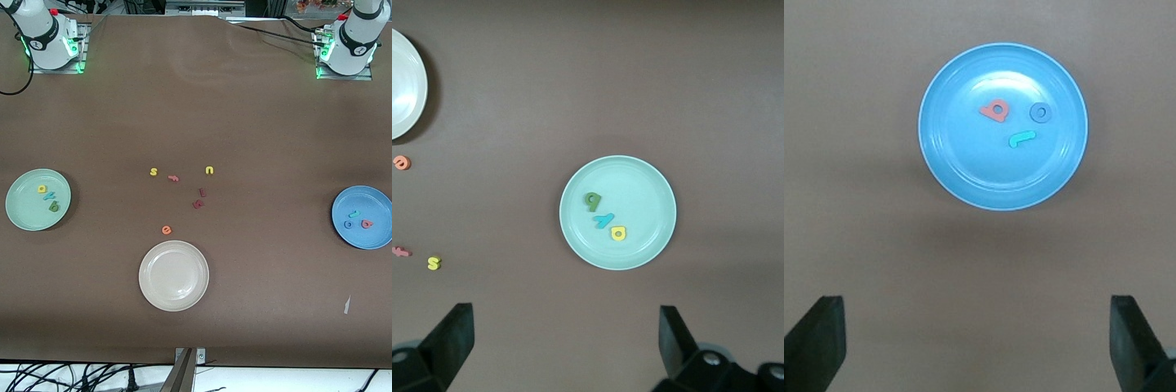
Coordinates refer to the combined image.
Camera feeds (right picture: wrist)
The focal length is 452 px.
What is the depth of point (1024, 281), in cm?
57.3
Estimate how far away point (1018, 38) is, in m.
0.538
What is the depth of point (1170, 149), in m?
0.556
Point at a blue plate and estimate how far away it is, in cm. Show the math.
Pixel: (969, 169)
Edges: (918, 127), (1088, 127)
Span in the image = 1088 - 918 = 170 px
Actual span ≈ 19.8 cm
Distance = focal length · actual span / span in the image = 452 · 19.8 / 170 = 52.6 cm
